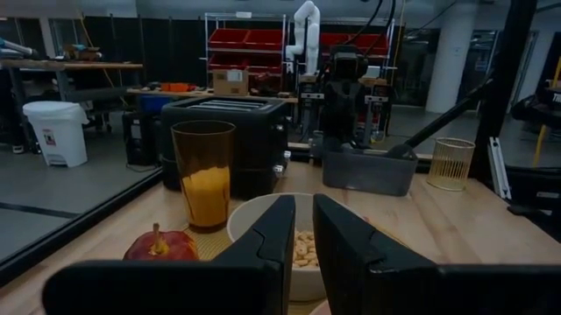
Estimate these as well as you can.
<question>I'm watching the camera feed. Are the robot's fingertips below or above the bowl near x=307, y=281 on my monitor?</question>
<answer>above</answer>
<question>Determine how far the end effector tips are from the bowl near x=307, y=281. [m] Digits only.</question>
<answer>0.193</answer>
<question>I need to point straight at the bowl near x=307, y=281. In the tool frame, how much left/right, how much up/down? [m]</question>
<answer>0.013 right, then 0.149 down</answer>
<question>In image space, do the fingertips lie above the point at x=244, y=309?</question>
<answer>yes</answer>
